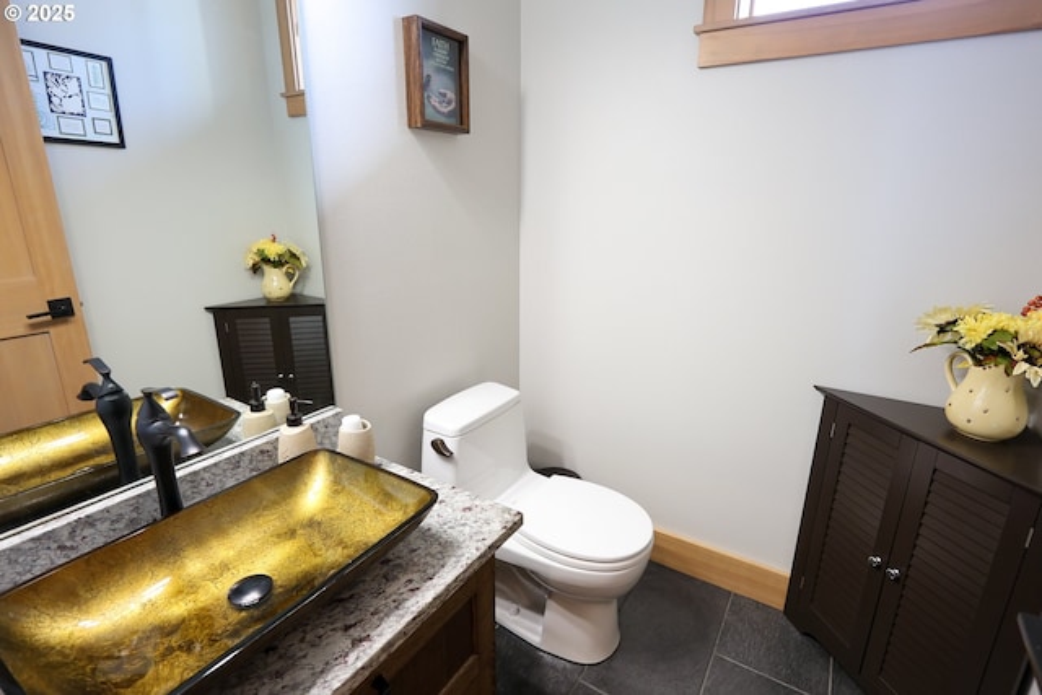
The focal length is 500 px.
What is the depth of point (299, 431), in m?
1.134
